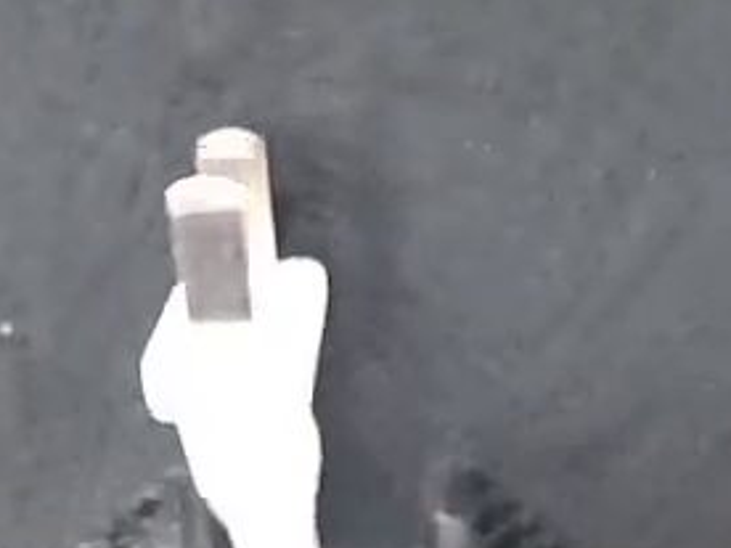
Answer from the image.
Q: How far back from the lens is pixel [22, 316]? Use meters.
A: 0.119 metres
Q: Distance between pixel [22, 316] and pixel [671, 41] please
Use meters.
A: 0.068 metres
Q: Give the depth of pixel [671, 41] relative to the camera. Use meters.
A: 0.115 metres
